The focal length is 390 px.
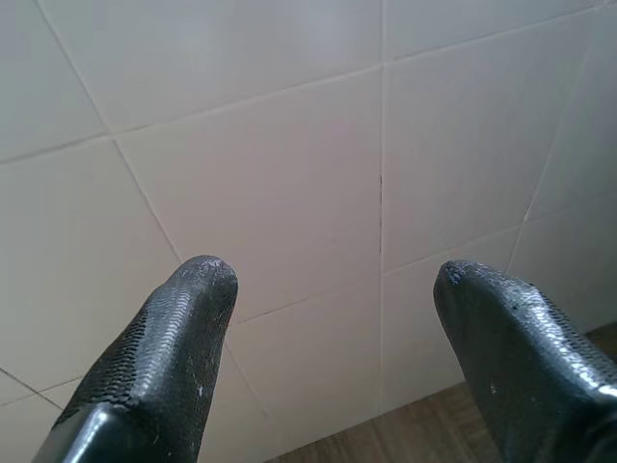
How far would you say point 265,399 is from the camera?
1.870ft

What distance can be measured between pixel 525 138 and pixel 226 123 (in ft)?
0.938

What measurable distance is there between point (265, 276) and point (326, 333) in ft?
0.495

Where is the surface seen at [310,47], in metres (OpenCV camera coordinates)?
(0.000, -0.119, 0.253)

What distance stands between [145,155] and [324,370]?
0.416 metres

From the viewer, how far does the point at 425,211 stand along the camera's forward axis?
0.402m

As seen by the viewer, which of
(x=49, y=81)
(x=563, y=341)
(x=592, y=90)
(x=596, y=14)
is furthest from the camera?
(x=592, y=90)

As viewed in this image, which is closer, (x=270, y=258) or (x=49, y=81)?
(x=49, y=81)

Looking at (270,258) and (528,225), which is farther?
(528,225)

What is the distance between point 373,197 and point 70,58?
0.822 feet

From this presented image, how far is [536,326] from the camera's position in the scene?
0.065 metres

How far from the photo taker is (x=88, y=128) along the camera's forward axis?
244mm

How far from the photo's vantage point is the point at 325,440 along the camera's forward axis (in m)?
0.778

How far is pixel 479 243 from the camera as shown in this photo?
473 millimetres

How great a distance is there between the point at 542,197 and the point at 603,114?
0.102m

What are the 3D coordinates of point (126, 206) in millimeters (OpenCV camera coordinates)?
(-137, -18, 291)

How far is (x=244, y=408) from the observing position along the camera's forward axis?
56.8cm

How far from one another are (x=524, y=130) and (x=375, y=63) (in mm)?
183

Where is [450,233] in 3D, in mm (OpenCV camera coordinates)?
(158, 3, 441)

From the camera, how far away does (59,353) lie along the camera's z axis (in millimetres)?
376

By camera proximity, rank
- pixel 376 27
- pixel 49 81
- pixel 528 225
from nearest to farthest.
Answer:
pixel 49 81 < pixel 376 27 < pixel 528 225

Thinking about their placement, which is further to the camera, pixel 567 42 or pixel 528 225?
pixel 528 225

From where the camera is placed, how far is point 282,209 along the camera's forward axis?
0.341m
